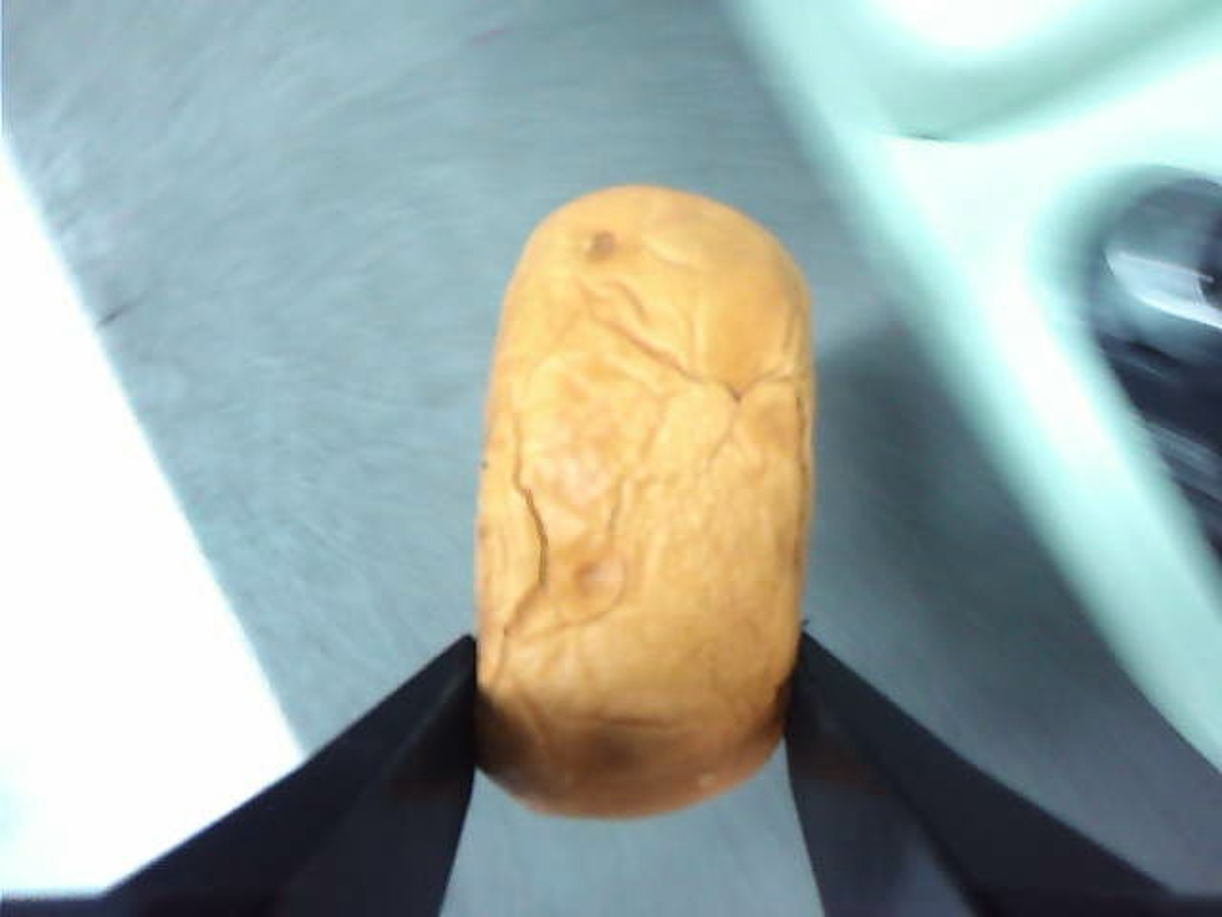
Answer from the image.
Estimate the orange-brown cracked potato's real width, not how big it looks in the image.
0.041 m
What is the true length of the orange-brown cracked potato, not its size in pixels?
0.082 m
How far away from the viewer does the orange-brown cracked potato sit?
0.101 m
